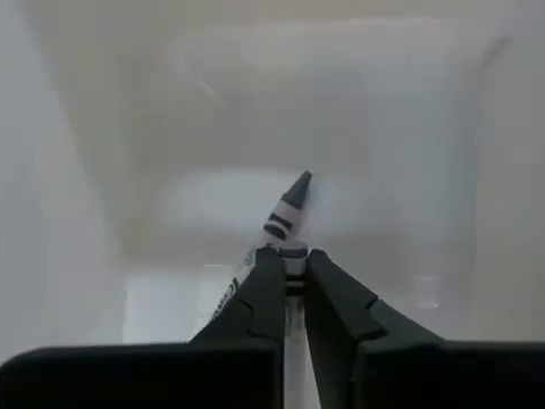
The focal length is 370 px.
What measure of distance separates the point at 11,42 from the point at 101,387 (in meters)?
0.104

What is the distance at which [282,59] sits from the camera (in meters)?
0.134

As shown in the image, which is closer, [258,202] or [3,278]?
[3,278]

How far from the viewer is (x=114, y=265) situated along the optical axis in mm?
135

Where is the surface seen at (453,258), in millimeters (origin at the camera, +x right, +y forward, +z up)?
(58, 119, -17)

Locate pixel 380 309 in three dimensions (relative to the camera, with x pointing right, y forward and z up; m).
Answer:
(0.020, 0.070, -0.020)

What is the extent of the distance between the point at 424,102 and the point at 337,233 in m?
0.052

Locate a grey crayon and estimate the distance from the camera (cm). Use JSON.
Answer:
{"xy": [287, 216], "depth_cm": 12.9}

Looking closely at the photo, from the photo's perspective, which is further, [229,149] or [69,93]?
[229,149]

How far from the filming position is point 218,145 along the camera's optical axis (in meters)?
0.140

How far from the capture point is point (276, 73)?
0.135 metres

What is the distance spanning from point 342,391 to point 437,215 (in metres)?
0.074

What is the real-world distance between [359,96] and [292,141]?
0.028 m

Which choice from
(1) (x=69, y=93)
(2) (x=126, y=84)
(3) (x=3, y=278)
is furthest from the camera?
(2) (x=126, y=84)

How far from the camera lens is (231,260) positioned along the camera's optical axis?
0.134 meters

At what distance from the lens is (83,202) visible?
124 mm

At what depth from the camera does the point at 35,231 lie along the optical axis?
0.105m

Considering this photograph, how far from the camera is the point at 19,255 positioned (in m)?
0.101
